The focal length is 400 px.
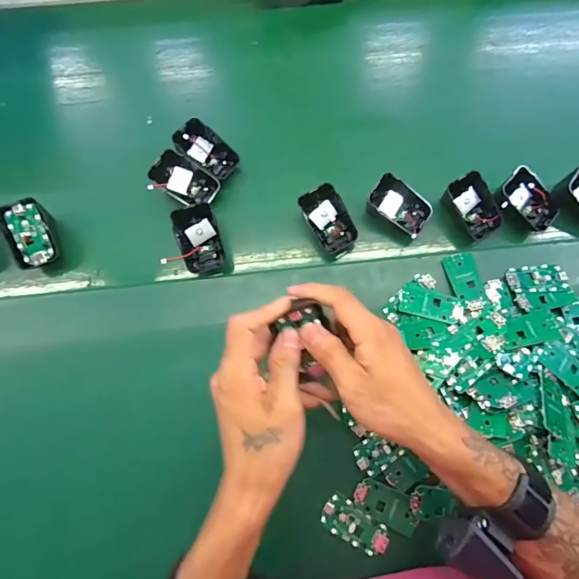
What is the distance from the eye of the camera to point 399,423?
0.902ft

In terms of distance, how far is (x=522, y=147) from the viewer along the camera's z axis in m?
0.53

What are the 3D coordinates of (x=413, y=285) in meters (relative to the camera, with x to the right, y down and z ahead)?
(0.133, -0.005, 0.412)

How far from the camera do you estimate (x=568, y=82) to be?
47.3cm

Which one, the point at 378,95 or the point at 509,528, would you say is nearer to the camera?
the point at 509,528

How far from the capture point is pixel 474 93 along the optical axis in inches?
21.69

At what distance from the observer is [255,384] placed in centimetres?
28.4

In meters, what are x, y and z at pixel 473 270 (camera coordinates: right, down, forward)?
(0.197, -0.021, 0.407)

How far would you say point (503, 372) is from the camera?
37.3cm

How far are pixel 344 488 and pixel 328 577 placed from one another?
0.08 m

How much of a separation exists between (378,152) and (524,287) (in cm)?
35.9

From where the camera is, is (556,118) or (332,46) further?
(332,46)

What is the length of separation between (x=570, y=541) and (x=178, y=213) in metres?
0.43

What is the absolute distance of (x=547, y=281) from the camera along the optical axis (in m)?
0.40

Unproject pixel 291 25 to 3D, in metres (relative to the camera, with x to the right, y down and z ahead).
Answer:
(0.006, -0.399, 0.591)

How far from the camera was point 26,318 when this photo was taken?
17.81 inches

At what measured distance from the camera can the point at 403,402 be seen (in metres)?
0.28

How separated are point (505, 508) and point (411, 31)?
56.7 cm

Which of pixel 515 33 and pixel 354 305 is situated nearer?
pixel 354 305

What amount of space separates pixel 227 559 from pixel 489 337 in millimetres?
292

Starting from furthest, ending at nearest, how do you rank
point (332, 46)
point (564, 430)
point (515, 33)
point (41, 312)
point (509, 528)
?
point (332, 46)
point (515, 33)
point (41, 312)
point (564, 430)
point (509, 528)

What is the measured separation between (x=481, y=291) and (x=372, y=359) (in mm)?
190

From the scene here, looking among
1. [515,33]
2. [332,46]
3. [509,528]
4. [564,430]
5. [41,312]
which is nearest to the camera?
[509,528]
